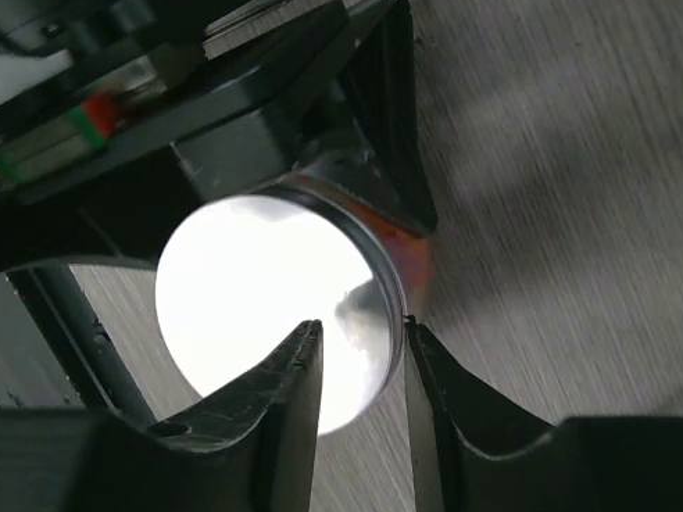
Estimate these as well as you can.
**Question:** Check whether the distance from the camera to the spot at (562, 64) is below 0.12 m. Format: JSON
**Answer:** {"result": false}

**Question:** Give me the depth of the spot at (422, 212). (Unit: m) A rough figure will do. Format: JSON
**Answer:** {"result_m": 0.18}

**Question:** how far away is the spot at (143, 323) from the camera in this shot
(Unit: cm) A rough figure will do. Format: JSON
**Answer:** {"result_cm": 27}

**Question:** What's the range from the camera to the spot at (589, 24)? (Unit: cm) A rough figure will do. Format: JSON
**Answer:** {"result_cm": 17}

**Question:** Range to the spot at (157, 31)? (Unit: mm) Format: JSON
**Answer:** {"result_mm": 94}

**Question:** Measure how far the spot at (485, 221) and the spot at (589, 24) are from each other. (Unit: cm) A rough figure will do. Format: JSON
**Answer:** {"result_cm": 7}

